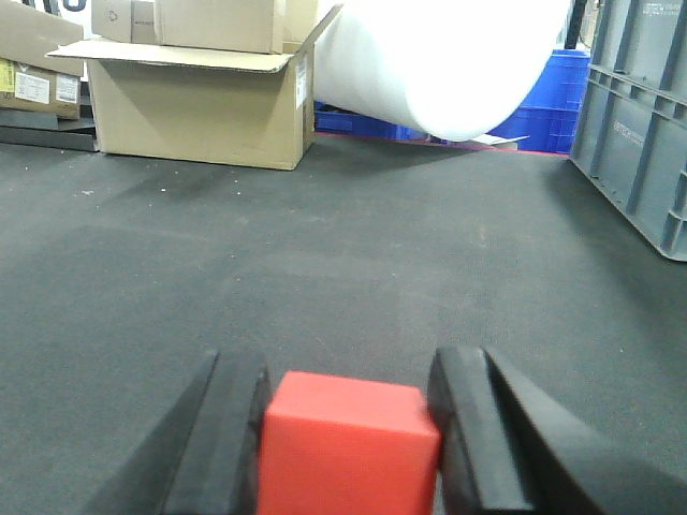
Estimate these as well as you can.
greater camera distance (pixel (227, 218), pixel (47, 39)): pixel (47, 39)
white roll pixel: (440, 64)
